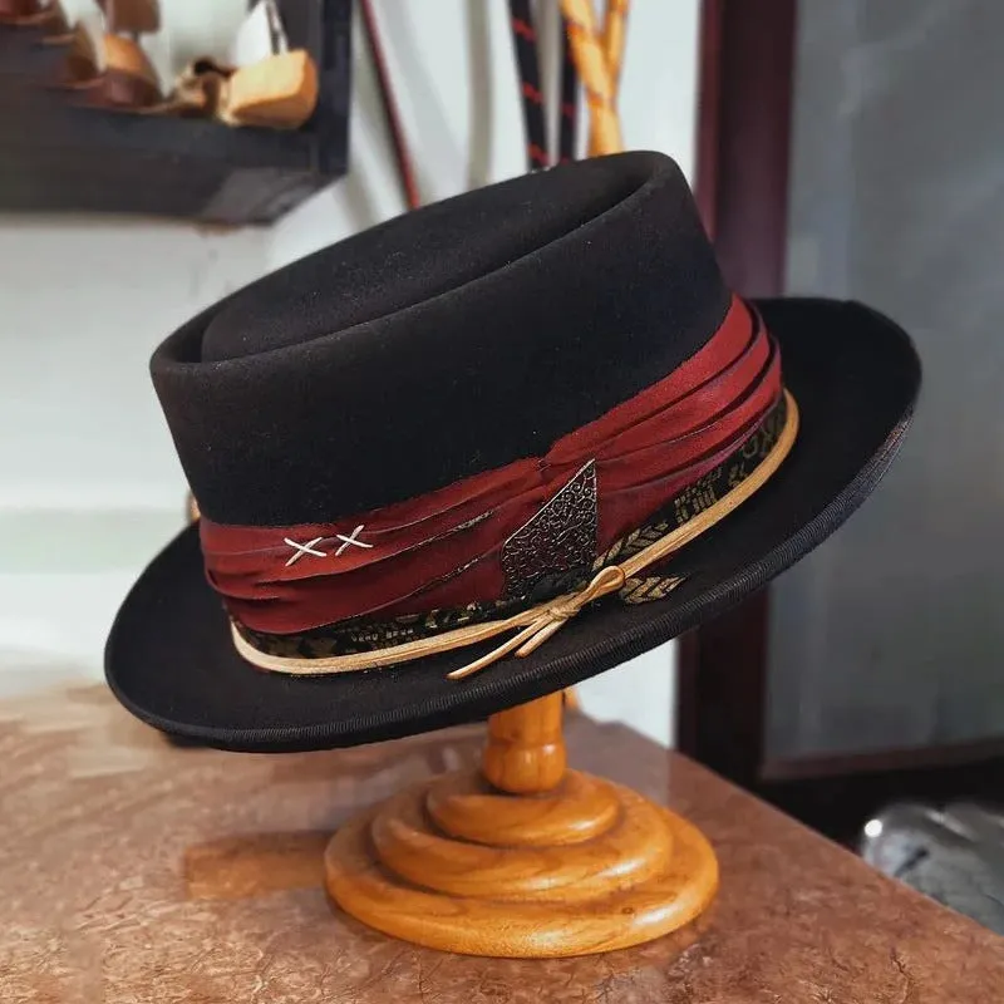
Question: From the camera, how far is the pork pie hat at (488, 461), in centimetres? Leave out the unit.
Answer: 53.4

Question: distance camera the wooden hat stand at (521, 856)
Answer in centimetres. Leave out the unit.
Answer: 58.8

Question: Can you estimate how far the pleated red ribbon at (501, 500) is from the wooden hat stand at (521, 856), in centimetres? Leave out the unit.
Answer: 14.3

Question: Distance of the spot at pixel (699, 601) from the lens, in centimetres? Leave out the unit.
Answer: 51.7

Question: What is the direct line distance between the pork pie hat at (488, 461) and the tan leather cord at (547, 611), in centimetres? Leave out the unit.
Answer: 5.4

Question: In three-dimensional space, how far apart are the hat crown at (438, 344) and the spot at pixel (699, 601), in centimetres? Leave out the unit.
Answer: 11.8

Question: Please estimate how far the spot at pixel (587, 577) lies from the spot at pixel (231, 395). Answer in centimetres. Leave out the unit.
Answer: 13.4

Question: Depth of the hat crown at (438, 344) from the viewer, in centimetres? Leave out the unit.
Answer: 51.5

